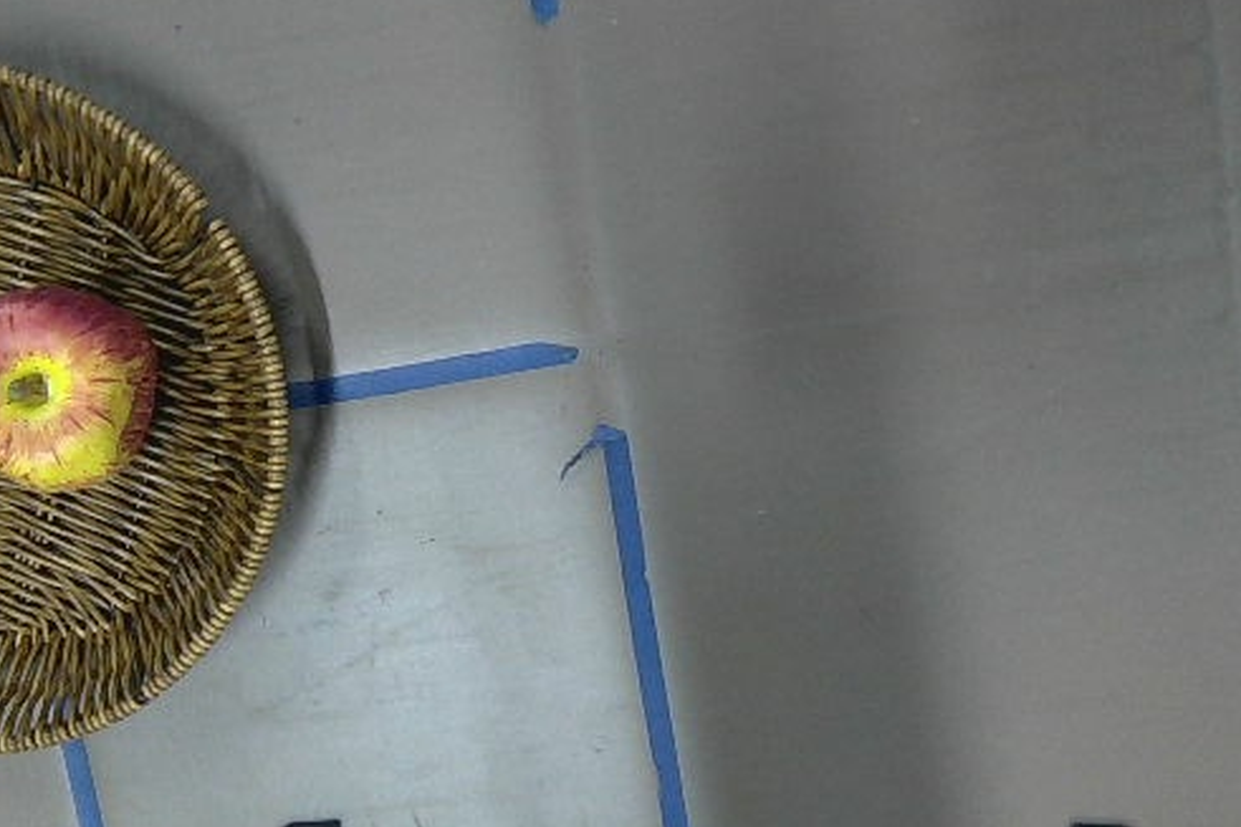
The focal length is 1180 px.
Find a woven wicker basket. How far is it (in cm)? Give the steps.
Position in the image: (150, 673)
Edges: (30, 72), (30, 749)
Size in the image = 749 - 72 = 677 px
True size ≈ 24.3 cm
Distance from the camera = focal length · true size / size in the image = 1180 · 24.3 / 677 = 42.4 cm
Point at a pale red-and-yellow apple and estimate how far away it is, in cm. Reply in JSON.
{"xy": [49, 390], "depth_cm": 39.2}
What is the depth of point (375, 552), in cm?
46.4
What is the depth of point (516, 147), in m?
0.436
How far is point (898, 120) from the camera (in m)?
0.431
